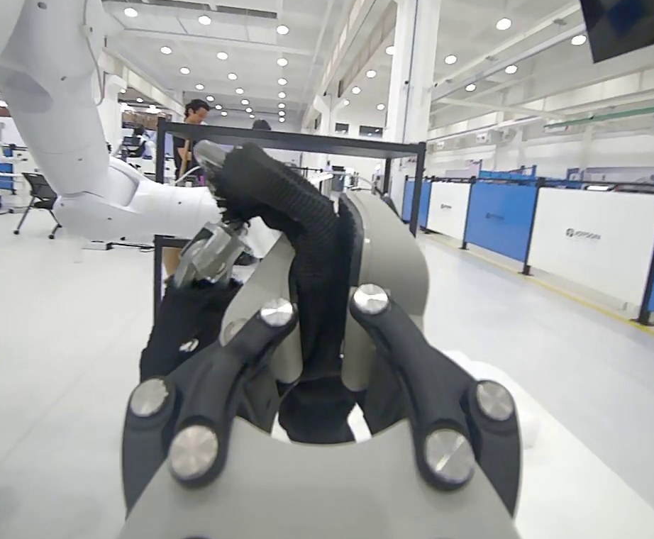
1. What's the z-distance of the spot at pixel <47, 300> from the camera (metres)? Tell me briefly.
Maybe 2.21 m.
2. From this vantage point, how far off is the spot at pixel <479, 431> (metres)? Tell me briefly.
Close to 0.07 m.
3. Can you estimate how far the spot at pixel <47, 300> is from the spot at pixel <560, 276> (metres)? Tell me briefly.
Somewhere around 4.49 m.
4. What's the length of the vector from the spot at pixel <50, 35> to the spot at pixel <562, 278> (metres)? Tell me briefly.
The distance is about 4.49 m.
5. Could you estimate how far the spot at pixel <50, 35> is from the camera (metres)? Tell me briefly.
The spot at pixel <50, 35> sits about 0.27 m away.
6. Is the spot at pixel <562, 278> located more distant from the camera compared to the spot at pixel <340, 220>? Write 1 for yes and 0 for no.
1
